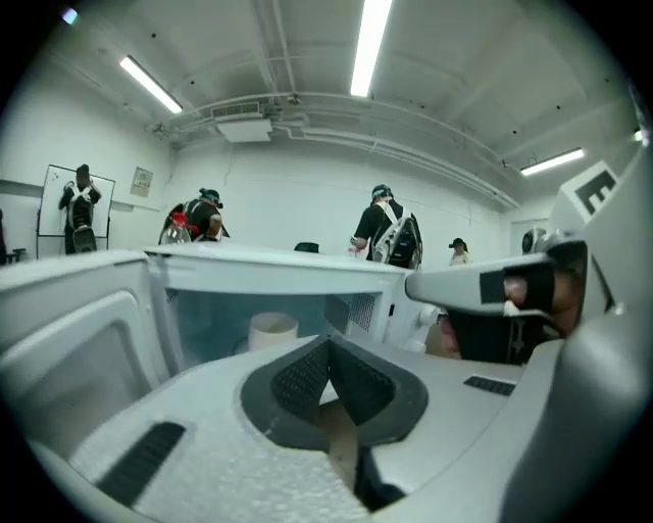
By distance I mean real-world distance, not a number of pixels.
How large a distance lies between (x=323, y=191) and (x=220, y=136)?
2.54 m

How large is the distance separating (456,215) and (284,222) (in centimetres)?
328.4

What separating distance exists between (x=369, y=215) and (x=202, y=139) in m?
3.86

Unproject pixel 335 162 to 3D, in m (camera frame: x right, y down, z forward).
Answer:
(0.144, -1.672, 2.404)

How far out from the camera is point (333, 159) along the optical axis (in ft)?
7.87

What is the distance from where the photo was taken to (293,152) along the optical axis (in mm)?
2386

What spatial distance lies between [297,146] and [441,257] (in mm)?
3339

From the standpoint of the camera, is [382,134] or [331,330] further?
[382,134]

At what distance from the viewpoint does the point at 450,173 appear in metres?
2.00

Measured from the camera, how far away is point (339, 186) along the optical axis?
2443 mm

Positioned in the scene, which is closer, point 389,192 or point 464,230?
point 389,192

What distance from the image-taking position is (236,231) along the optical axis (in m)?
2.51

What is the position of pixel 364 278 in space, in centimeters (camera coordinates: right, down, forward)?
(5.3, 2.6, 21.0)

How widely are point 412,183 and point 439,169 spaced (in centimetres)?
53.0

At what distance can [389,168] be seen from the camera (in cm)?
240.2

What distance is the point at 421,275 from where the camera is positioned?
0.11 meters

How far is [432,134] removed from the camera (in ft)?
6.29

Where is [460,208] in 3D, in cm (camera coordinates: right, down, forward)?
(268.7, -102.2, 244.3)

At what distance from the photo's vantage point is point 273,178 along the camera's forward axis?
2.43 meters

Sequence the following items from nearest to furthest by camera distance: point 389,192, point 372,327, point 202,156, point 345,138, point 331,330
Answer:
point 372,327
point 331,330
point 389,192
point 345,138
point 202,156

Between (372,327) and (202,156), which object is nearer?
(372,327)

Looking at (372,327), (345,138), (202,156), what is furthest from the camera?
(202,156)
